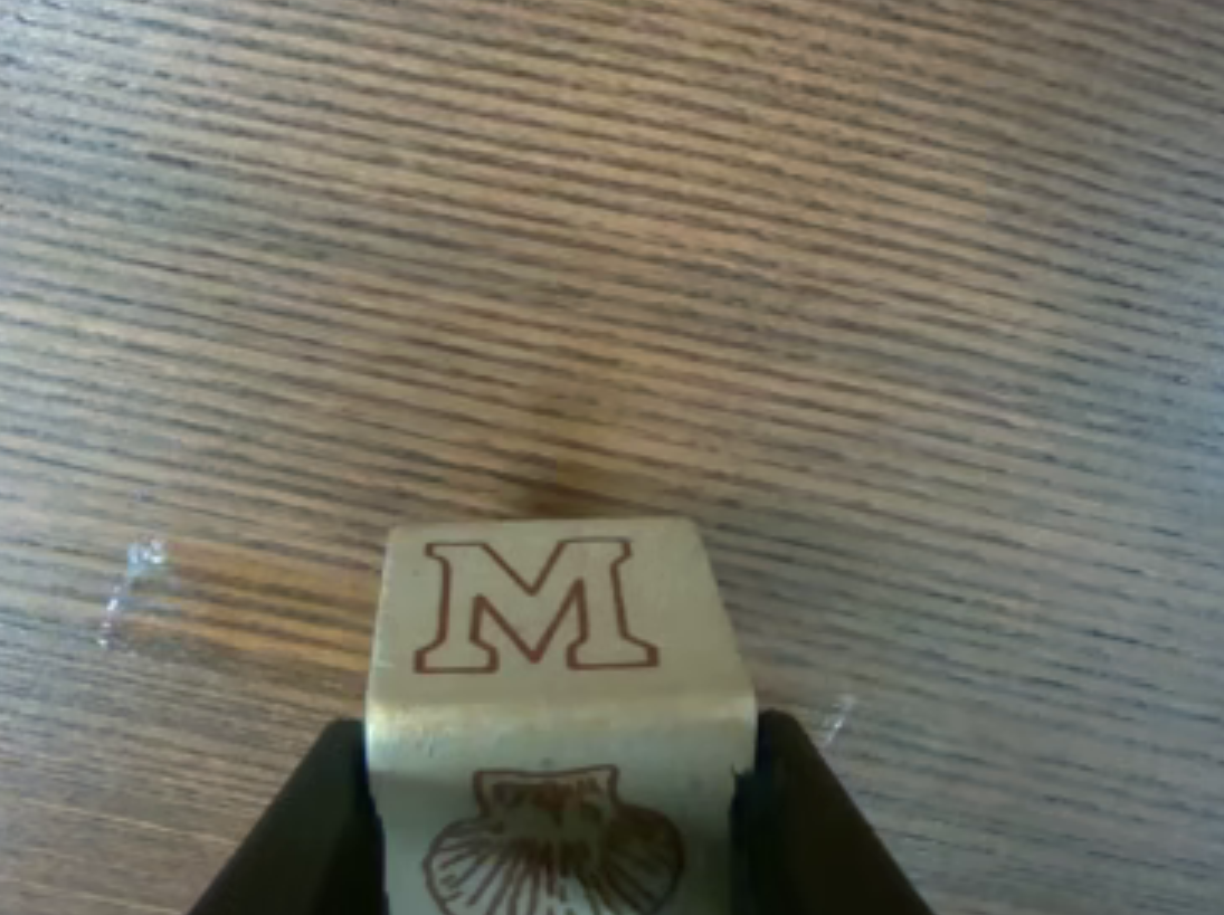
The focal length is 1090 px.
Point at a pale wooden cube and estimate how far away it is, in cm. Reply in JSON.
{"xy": [561, 715], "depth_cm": 8.8}
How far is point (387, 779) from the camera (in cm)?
8.8
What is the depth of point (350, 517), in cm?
13.0
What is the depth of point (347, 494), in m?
0.129
